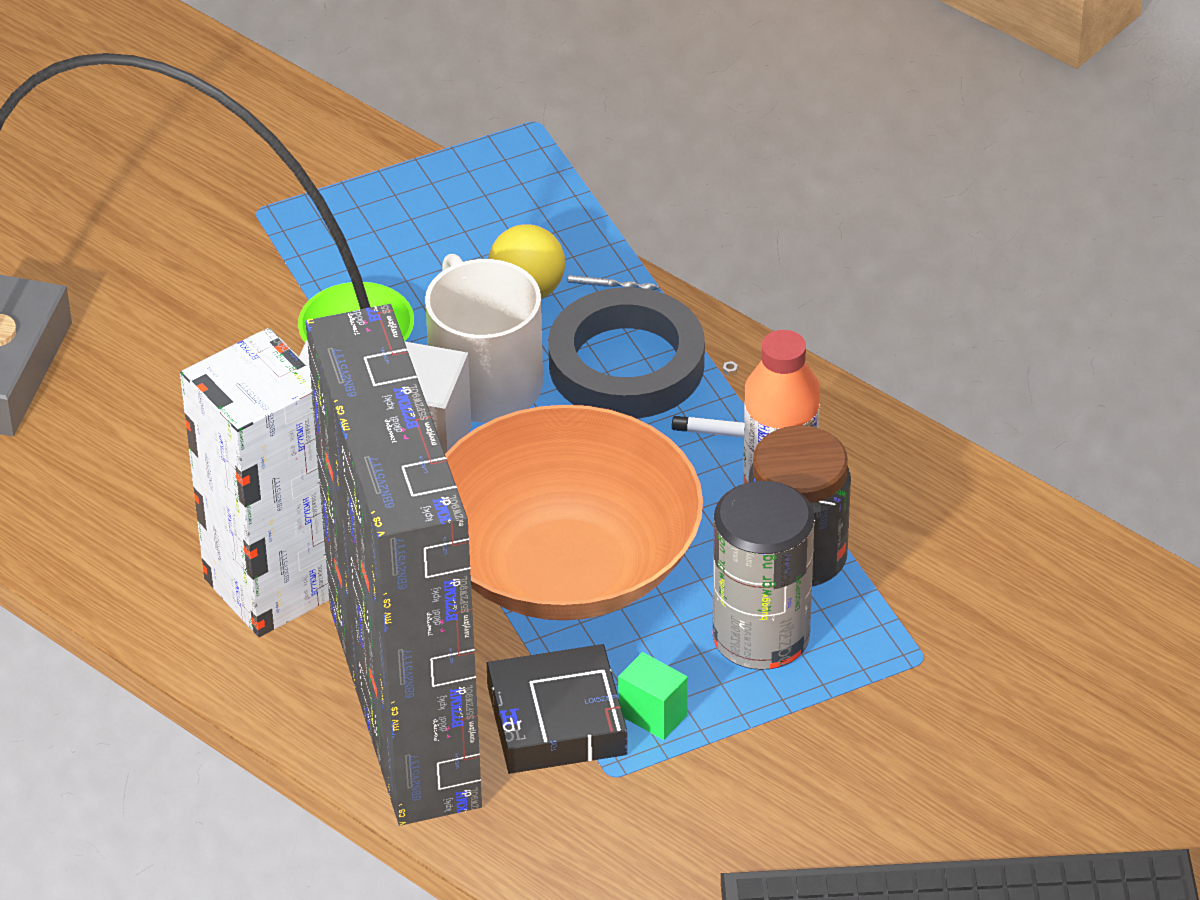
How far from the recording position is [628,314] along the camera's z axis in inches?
116.68

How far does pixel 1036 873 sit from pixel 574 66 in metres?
1.89

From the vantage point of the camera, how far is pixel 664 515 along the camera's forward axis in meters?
2.81

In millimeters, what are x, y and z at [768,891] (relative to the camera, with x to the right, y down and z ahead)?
(107, 280, 2583)

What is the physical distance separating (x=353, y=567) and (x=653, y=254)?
1.55 m

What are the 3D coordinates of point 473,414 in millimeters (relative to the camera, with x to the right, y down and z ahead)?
(-90, -25, 2902)

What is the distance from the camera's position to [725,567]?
2678mm

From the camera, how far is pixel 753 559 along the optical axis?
2656 millimetres

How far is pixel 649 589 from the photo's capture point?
2.72 metres

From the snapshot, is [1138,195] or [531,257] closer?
[531,257]

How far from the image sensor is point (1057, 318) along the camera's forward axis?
4043 mm

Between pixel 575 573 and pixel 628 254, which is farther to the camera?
pixel 628 254

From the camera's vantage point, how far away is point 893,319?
404.4cm

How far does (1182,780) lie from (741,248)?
153.3 centimetres

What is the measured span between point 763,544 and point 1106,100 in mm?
1735

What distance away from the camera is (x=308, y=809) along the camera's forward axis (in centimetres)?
268.8

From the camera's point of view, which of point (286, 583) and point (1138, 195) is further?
point (1138, 195)

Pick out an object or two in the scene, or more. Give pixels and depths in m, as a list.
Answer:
- can [762, 574]: 2.665 m
